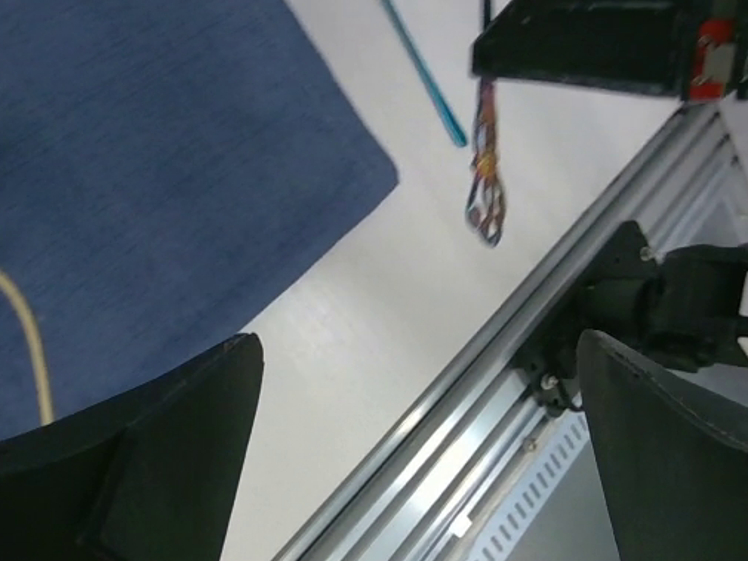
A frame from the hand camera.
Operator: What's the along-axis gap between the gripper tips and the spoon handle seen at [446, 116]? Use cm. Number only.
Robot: 28.9
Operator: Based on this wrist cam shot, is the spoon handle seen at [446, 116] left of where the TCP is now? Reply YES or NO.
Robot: NO
